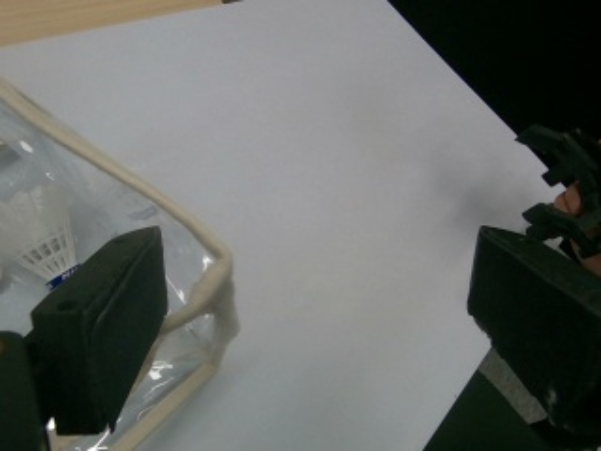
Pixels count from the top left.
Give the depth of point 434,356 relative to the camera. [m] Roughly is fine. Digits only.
0.39
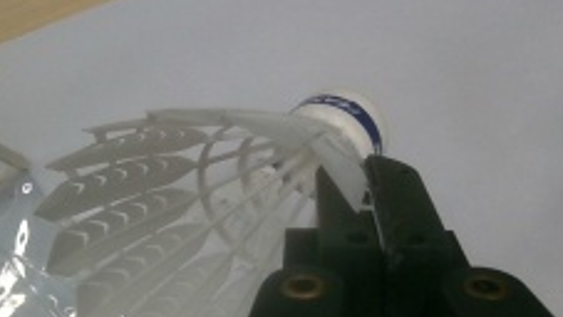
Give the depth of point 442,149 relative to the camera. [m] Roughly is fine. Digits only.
0.43
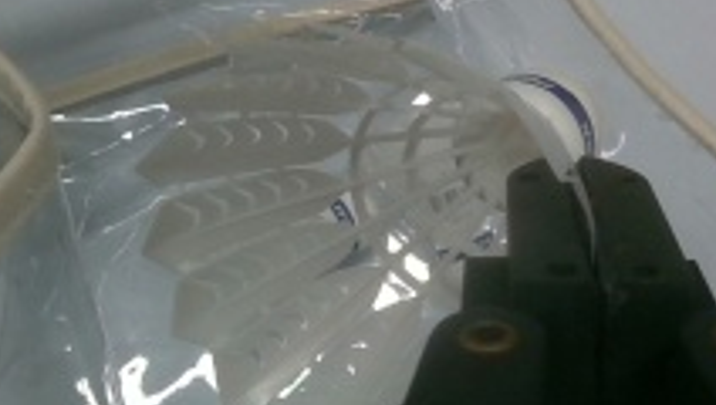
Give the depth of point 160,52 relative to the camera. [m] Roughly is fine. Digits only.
0.34
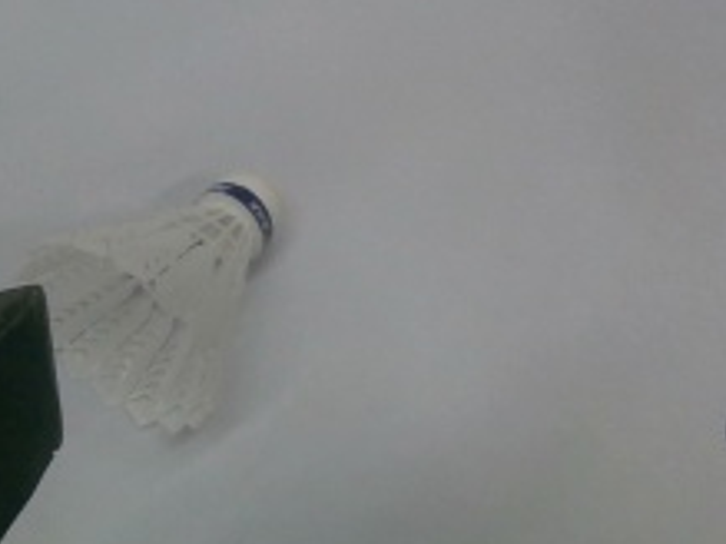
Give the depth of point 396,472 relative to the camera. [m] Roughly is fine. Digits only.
0.23
